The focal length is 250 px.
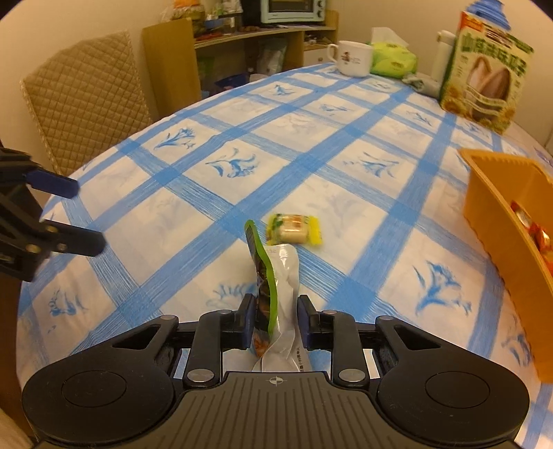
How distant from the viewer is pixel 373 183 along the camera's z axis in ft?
0.85

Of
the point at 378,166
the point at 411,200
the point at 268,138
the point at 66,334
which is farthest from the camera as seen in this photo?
the point at 268,138

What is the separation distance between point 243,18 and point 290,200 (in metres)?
1.14

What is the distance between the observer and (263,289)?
0.436 feet

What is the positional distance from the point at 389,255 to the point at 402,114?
320 millimetres

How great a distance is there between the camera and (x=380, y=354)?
0.08 meters

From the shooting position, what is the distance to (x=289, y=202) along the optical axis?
0.788ft

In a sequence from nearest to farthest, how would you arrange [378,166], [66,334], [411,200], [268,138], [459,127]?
[66,334] < [411,200] < [378,166] < [268,138] < [459,127]

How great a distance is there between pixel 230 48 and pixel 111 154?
119.9cm

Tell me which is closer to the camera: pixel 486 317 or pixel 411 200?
pixel 486 317

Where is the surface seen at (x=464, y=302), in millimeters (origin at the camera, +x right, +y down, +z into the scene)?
(159, 54, 171)

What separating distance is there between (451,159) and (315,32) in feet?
4.00

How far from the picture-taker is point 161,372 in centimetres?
5.4

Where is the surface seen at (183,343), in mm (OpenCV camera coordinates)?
(-33, 38, 85)

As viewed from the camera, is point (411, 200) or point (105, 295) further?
point (411, 200)

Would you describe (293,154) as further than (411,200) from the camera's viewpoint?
Yes

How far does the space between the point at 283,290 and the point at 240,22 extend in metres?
1.16

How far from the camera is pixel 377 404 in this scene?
0.05 metres

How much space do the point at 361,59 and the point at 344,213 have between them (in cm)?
46.9

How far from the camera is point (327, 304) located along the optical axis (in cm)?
17.8

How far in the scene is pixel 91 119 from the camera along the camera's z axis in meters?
0.67

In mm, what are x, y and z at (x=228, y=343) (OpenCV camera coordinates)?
(-17, 37, 87)

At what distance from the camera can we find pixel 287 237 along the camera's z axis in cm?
20.6
